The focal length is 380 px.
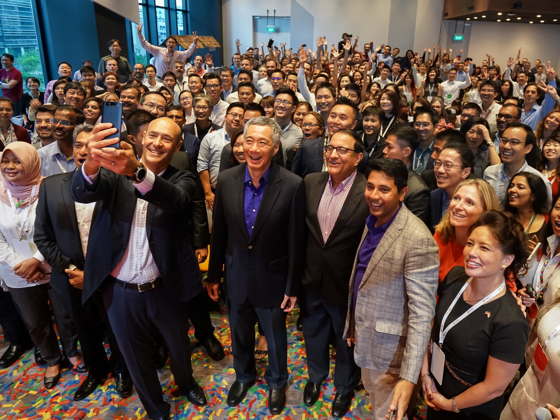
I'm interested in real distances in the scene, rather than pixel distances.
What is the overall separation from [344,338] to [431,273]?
778mm

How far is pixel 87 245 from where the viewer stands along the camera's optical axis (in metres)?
2.08

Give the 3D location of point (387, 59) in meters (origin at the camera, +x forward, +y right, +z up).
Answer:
(13.51, 3.75, 5.29)

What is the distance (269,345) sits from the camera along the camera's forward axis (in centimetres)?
256

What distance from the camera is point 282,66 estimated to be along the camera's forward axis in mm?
11064

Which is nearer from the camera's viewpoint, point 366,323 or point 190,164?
point 366,323

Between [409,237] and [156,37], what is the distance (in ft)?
48.0

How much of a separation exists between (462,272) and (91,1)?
1003cm

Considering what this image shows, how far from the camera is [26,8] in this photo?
7876mm

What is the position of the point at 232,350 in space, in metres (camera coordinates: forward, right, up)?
(2.64, -0.33, -0.98)

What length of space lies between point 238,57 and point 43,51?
470 cm

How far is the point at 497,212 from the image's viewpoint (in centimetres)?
178

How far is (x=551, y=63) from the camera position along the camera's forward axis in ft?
55.5

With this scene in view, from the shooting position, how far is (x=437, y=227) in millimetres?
2388

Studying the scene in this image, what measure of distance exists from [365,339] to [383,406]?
437 mm

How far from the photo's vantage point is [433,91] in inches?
337

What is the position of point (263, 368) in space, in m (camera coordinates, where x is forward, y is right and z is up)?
(3.03, -0.13, -1.26)

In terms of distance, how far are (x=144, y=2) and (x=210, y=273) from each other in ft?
44.6

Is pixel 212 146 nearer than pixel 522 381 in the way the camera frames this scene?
No

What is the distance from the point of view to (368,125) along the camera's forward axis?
3.78 meters

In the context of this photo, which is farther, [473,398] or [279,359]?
[279,359]

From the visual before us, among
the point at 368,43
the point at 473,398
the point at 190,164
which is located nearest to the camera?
the point at 473,398

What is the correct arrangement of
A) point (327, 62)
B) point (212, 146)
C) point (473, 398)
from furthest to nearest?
point (327, 62)
point (212, 146)
point (473, 398)
